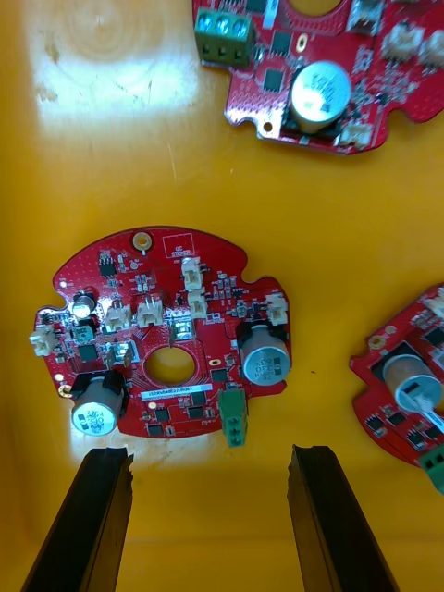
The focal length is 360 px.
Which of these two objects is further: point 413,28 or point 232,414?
point 232,414

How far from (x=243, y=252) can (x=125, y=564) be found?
15.7 centimetres

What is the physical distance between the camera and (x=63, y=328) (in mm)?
129

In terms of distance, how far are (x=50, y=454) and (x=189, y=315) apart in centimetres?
9.4

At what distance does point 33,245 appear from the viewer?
0.133m

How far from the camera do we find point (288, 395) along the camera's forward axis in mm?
151

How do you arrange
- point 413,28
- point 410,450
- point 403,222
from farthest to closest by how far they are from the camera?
point 410,450
point 403,222
point 413,28

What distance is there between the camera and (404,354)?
0.136 m

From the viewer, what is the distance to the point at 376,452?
16.0 cm

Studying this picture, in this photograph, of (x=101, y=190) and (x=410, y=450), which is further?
(x=410, y=450)

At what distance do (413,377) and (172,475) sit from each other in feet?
0.357

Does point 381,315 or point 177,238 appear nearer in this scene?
point 177,238

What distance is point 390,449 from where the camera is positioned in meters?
0.157

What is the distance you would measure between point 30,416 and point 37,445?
0.048 feet

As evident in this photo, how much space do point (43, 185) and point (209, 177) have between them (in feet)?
0.193

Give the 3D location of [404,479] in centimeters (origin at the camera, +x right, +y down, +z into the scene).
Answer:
(8.7, 8.8, 16.4)

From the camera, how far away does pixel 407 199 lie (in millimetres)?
129

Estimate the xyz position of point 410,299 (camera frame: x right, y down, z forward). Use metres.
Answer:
(0.076, 0.005, 0.139)

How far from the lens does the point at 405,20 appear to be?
4.07 inches

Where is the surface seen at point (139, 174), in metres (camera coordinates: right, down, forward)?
(-0.026, -0.039, 0.126)

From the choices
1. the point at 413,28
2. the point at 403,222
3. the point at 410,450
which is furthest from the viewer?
the point at 410,450

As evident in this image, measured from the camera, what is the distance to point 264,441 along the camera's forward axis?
0.515 feet

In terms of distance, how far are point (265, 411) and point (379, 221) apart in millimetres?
88
